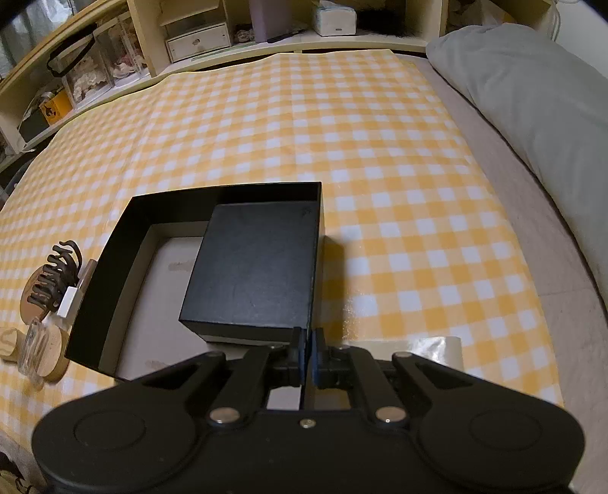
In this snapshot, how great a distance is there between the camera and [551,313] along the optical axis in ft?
0.675

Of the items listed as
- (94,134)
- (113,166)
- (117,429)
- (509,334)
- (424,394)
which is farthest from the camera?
(94,134)

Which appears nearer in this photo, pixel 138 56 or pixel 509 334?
pixel 509 334

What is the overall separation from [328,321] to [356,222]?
0.106 m

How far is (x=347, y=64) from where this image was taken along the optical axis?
453mm

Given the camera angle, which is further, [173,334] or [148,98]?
[148,98]

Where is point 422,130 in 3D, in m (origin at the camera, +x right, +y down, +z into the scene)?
(0.158, -0.189, 0.347)

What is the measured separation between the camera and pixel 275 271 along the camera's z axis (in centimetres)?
19.7

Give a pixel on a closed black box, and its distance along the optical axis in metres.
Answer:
[255, 270], 0.199 metres

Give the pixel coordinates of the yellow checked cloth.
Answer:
(342, 125)

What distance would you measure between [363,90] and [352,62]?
12.4 centimetres

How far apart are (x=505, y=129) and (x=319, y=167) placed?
297mm

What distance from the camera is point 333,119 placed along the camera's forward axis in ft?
1.195

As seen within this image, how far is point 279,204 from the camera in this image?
0.755 ft

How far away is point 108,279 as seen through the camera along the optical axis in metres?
0.211

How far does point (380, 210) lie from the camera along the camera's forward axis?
0.281 m

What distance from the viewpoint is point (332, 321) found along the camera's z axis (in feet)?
0.743

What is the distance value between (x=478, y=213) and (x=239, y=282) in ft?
0.837

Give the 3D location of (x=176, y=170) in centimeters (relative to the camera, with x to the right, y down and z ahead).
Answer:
(-18.7, -13.0, 34.7)

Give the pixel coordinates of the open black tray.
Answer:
(114,262)
